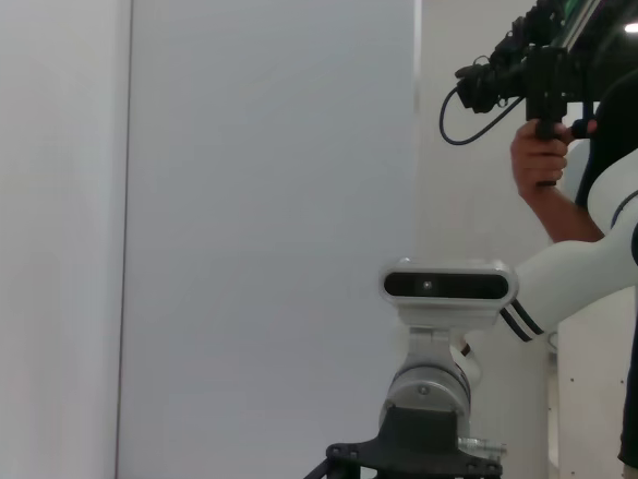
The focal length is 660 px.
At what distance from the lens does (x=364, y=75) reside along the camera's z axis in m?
0.829

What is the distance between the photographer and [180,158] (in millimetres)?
850

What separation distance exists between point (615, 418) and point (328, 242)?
1.143m

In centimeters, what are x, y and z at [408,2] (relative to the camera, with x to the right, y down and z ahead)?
(10.9, -29.1, 82.9)

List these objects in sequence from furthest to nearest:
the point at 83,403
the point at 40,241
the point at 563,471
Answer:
the point at 563,471, the point at 83,403, the point at 40,241

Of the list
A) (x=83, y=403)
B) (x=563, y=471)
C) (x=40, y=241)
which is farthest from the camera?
(x=563, y=471)

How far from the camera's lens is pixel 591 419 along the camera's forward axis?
5.357 ft

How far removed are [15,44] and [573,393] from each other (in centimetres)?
146.5

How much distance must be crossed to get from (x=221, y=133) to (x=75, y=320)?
29.0 cm

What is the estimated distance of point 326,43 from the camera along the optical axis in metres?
0.836

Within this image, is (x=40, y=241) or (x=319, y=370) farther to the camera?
(x=319, y=370)

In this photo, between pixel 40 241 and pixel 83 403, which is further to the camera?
pixel 83 403

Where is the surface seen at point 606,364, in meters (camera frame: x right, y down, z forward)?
(0.695, 0.304, 1.636)

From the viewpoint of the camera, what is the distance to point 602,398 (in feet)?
5.356

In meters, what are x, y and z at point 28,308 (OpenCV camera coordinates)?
(-0.291, 0.069, 0.664)

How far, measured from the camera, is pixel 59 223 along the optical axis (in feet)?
2.333

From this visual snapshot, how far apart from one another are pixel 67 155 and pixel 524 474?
1355 millimetres

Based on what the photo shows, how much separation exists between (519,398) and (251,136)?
1.103 m

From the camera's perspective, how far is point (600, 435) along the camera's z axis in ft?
5.341

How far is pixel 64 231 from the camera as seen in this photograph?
2.373ft

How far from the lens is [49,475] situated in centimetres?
71.0

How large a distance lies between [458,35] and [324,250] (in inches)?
40.25

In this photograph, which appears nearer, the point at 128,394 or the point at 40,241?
the point at 40,241
